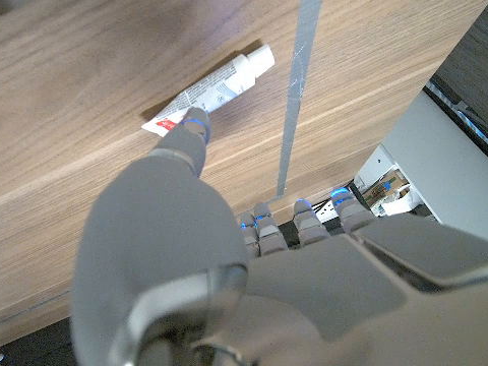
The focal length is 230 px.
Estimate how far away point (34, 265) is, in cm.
38.4
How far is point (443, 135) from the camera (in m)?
1.44
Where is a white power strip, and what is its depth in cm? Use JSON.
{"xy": [325, 214], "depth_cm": 69.7}
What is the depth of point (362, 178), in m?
1.68
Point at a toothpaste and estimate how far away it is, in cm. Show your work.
Location: (230, 80)
Endpoints: (150, 131), (271, 54)
Span in the image = sqrt((271 - 150)^2 + (131 - 54)^2) = 143 px
Actual span ≈ 11.9 cm
Distance = focal length * actual span / span in the image = 230 * 11.9 / 143 = 19.1 cm
